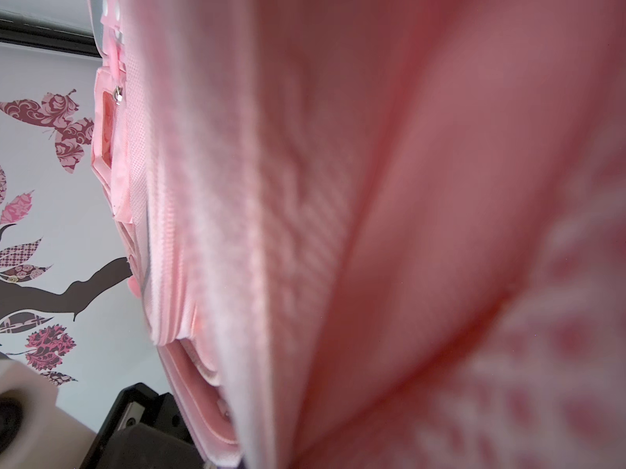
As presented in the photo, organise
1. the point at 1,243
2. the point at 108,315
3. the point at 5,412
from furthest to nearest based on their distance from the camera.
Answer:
the point at 108,315, the point at 1,243, the point at 5,412

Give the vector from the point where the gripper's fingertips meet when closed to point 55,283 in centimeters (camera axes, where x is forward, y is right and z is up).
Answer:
(44.8, -56.4, -5.3)

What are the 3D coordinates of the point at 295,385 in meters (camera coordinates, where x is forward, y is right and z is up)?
(0.062, -0.004, -0.033)

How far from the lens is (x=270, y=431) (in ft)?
0.214

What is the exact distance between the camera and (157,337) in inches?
4.38

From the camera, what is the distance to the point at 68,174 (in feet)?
1.868

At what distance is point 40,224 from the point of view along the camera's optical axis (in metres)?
0.533

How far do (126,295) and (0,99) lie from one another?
18.38 inches

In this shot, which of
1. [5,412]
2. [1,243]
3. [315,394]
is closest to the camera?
[315,394]

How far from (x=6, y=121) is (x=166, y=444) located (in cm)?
76.0

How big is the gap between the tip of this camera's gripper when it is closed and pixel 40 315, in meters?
0.729

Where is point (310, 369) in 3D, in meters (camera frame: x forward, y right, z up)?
(0.064, -0.001, -0.030)

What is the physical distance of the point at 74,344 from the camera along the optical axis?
560 millimetres

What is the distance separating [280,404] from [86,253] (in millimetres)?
744

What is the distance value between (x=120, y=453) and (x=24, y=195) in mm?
681

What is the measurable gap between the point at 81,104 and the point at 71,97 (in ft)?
0.065

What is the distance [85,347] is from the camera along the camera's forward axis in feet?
1.880

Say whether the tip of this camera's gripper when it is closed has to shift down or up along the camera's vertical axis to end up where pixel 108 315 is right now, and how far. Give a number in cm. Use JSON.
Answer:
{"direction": "down", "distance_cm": 13.4}

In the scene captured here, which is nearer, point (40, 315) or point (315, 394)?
point (315, 394)

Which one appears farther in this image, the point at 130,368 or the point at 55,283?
the point at 130,368

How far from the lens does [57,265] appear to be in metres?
0.549

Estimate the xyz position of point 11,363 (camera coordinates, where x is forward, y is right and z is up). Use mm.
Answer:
(90, -111, -44)

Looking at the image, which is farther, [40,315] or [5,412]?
[40,315]

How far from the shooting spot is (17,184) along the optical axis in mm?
511

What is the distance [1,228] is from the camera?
0.492 metres

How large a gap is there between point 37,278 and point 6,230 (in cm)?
10.7

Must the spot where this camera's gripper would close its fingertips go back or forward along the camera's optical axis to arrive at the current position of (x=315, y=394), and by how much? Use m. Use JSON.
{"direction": "back", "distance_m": 0.032}
